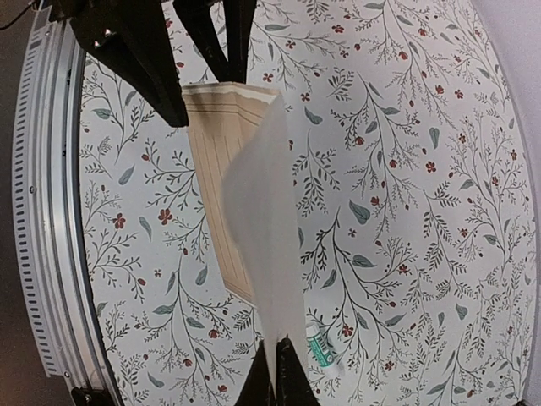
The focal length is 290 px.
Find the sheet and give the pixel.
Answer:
(254, 194)

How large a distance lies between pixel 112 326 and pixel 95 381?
0.105 metres

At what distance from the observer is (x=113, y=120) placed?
332 mm

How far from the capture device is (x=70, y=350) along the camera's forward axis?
0.304m

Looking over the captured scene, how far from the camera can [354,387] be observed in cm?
32.3

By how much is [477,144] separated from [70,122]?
0.599 metres

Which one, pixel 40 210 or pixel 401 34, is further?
pixel 401 34

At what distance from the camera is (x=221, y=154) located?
160mm

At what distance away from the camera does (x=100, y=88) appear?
0.334 meters

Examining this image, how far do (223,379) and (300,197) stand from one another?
0.823 feet

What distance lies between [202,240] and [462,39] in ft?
1.747

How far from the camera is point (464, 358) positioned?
0.334 metres

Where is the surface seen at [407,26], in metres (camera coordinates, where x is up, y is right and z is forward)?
(0.278, 0.216, 0.367)

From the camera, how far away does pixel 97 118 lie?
0.331 metres

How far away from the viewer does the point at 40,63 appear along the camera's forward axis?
0.330m

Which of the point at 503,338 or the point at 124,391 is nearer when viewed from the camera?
the point at 124,391

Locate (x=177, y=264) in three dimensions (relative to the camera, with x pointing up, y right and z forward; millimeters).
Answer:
(-75, -111, 325)
